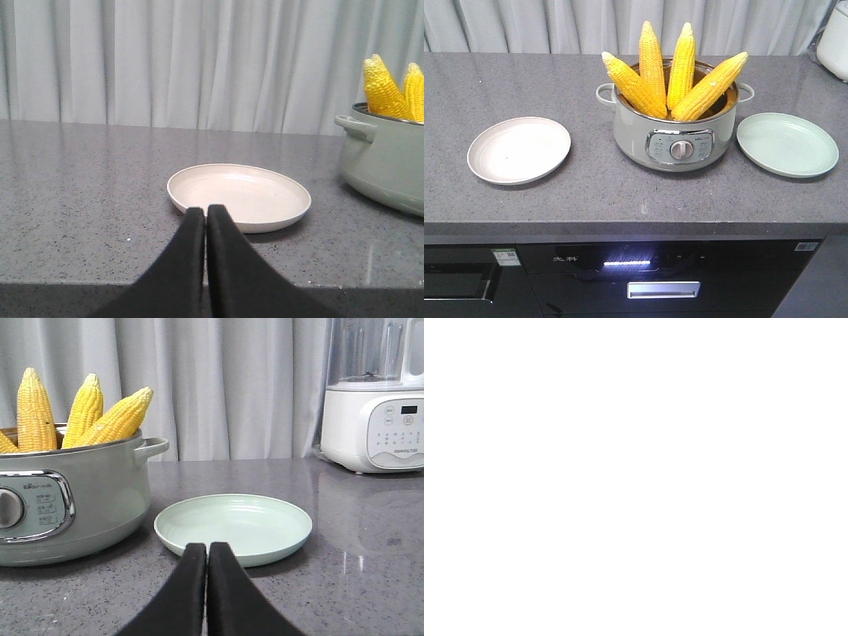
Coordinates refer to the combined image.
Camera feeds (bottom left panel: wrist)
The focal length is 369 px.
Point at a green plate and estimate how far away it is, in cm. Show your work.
Position in the image: (232, 528)
Edge pixels: (157, 515), (306, 540)
Apparent size = sqrt((306 - 157)**2 + (540 - 515)**2) = 151 px
Physical size ~ 19.2 cm
Distance = focal length * physical size / apparent size = 369 * 19.2 / 151 = 46.9 cm
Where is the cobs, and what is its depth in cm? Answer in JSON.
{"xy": [35, 410], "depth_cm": 52.5}
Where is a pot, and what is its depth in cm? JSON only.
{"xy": [52, 503], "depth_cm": 37.5}
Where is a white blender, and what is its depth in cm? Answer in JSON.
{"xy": [382, 392], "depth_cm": 69.3}
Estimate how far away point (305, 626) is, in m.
0.316
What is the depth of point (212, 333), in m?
0.827
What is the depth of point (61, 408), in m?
0.878
